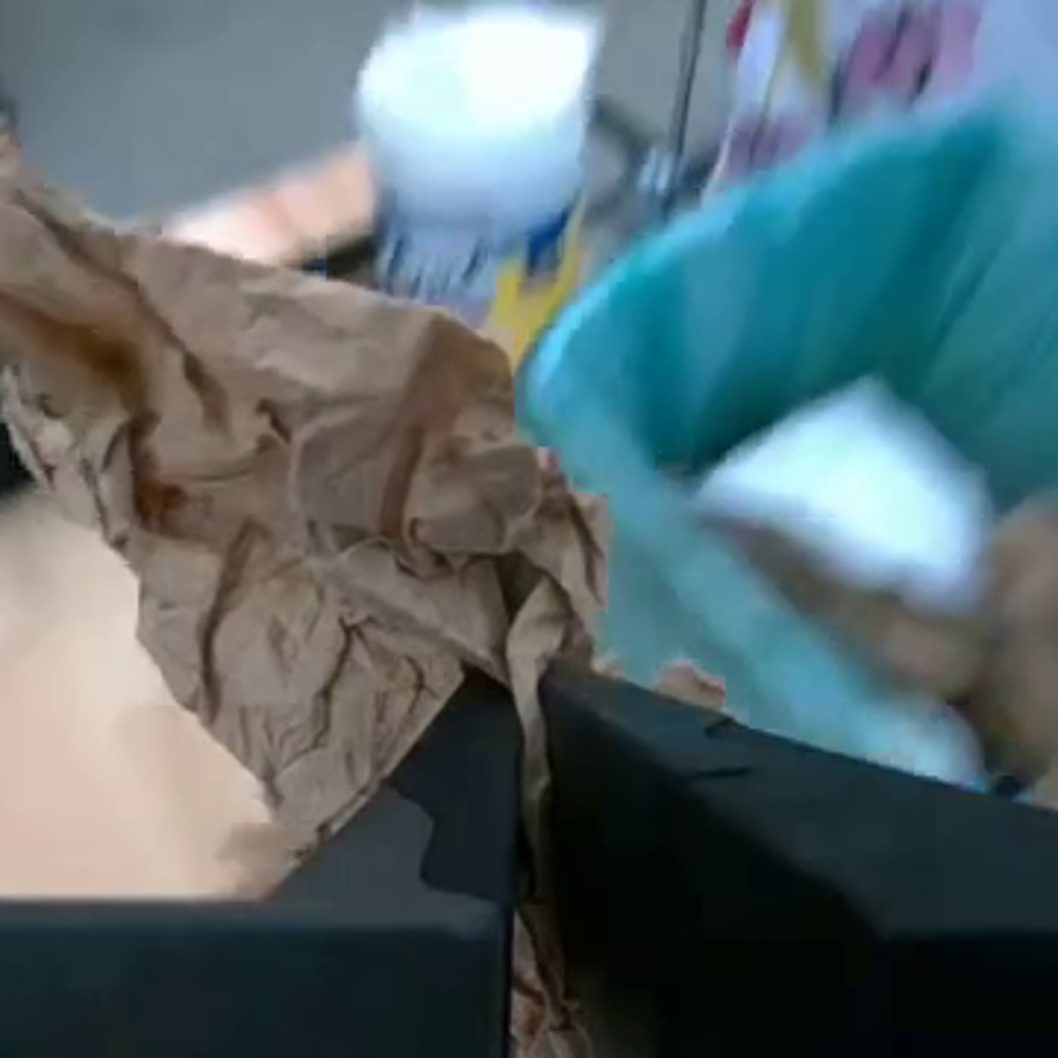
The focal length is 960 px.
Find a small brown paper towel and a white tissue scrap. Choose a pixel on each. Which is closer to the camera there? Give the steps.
Small brown paper towel: at (260, 412), depth ≈ 12.1 cm
White tissue scrap: at (847, 480), depth ≈ 30.4 cm
Comparison: 12.1 < 30.4
Closer: small brown paper towel
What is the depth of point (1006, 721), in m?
0.27
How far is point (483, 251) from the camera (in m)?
0.44
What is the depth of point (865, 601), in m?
0.28
